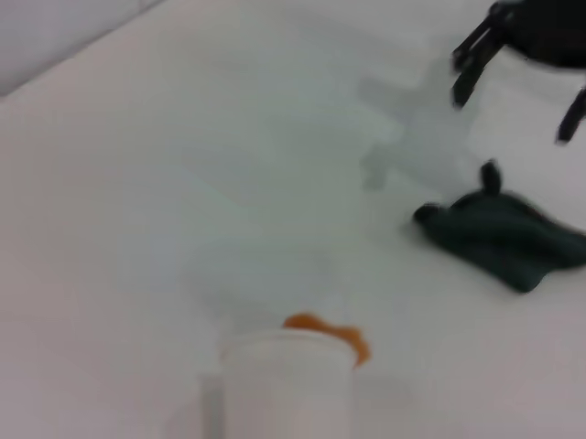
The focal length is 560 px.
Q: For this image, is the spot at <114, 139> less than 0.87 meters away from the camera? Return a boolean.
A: true
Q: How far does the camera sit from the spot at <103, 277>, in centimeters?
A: approx. 36.1 centimeters
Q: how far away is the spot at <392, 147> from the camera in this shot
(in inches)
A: approx. 20.2 inches
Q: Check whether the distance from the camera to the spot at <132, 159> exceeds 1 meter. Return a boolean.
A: false
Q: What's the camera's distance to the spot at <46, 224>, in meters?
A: approx. 0.383 meters
